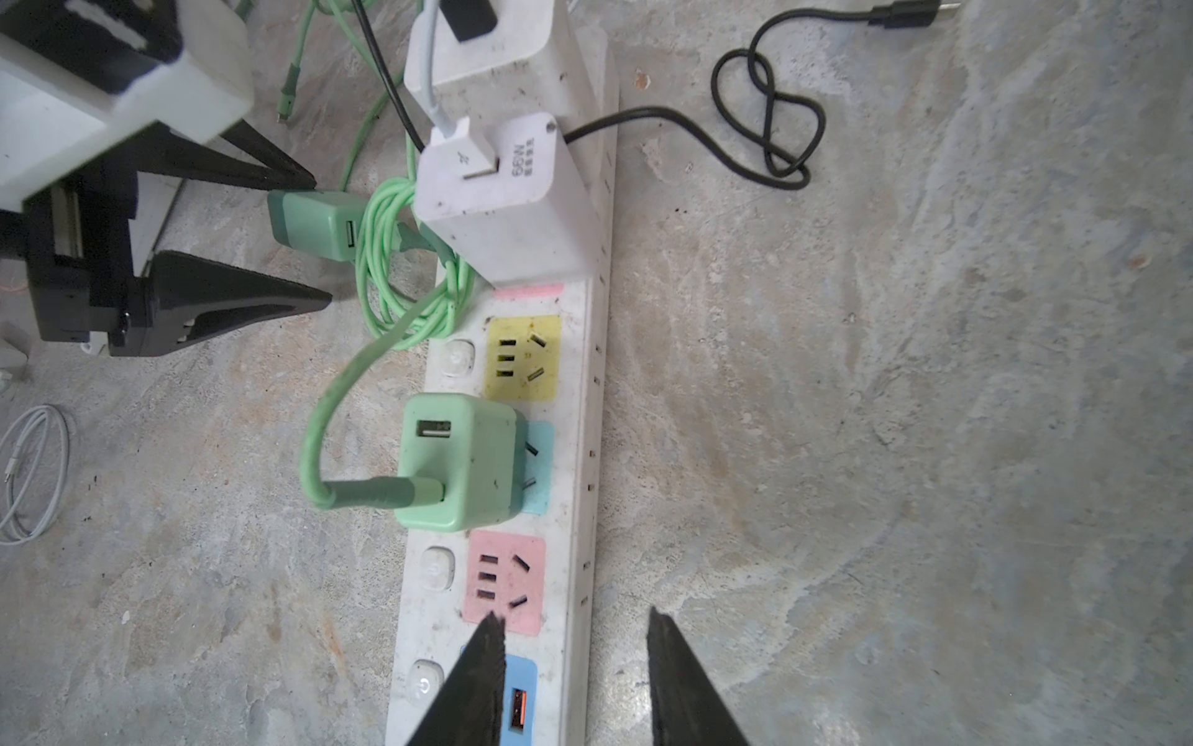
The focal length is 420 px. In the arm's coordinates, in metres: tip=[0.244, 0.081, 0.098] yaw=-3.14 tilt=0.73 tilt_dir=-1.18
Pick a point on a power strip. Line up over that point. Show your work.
Power strip: pixel (466, 573)
Going straight down, the gripper lands at: (648, 567)
Gap right in the picture ~ -0.071 m
Gap up in the picture ~ -0.002 m
Picture right, in the arm's axes = (cos(yaw), sin(yaw)) = (cos(-3.14), sin(-3.14)) = (-1.000, -0.002)
Picture up, in the arm's axes = (-sin(yaw), cos(yaw)) = (0.002, -1.000)
Move = gap right * picture right + gap up * picture up = -0.071 * (-1.000, -0.002) + (-0.002) * (0.002, -1.000) = (0.071, 0.002) m
Target = tip + move = (0.244, 0.081) + (0.071, 0.002) = (0.315, 0.083) m
Length of the move = sqrt(0.071**2 + 0.002**2) = 0.071 m
Already lined up (within 0.02 m)? 0.071 >= 0.02, so no
